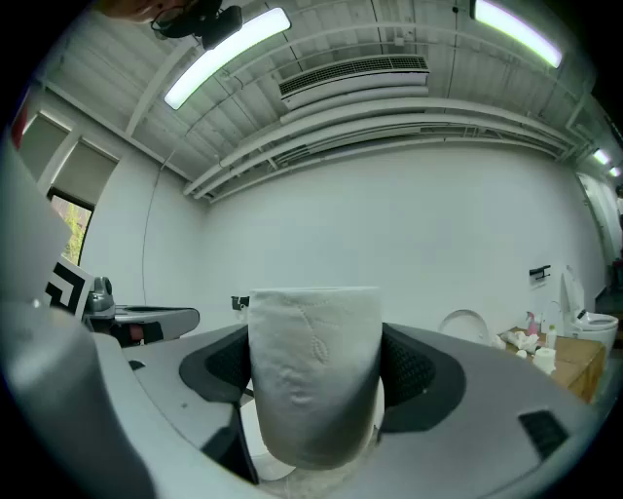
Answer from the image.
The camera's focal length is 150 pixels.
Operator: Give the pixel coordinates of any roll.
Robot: column 314, row 375
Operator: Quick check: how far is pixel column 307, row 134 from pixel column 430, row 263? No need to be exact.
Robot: ~1.62 m.
